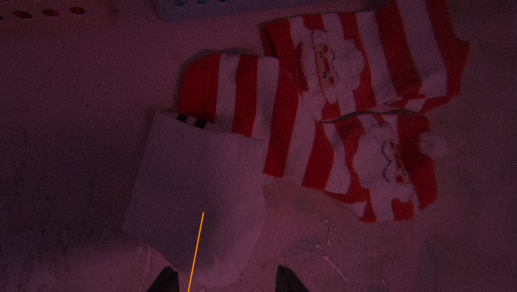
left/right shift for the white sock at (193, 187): 2 cm to the left
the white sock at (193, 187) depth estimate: 13 cm
